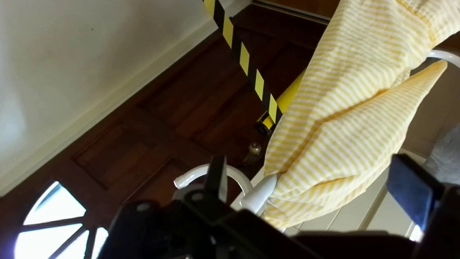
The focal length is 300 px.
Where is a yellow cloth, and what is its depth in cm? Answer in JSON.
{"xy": [337, 139], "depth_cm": 30.4}
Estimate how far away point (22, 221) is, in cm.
121.3
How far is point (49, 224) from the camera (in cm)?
119.0
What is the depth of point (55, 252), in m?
1.114
